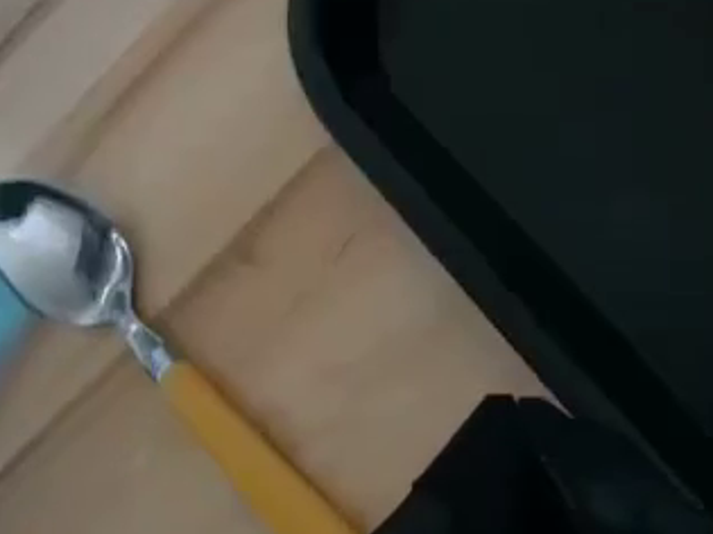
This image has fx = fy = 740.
(1) At what distance from the camera does the spoon at (100,302) appear?
Solution: 25.5 cm
(2) From the camera, how far is the spot at (510,453)?
Solution: 8.1 cm
(3) camera to the spot at (193,107) distance pls
Solution: 26.1 cm
(4) Estimate the distance between the camera and the spot at (605,240).
Solution: 18.9 cm
(5) What's the camera's distance to the spot at (428,168)?
Solution: 20.6 cm
(6) Is the spot at (286,458) less than 9.7 cm from the camera?
Solution: No
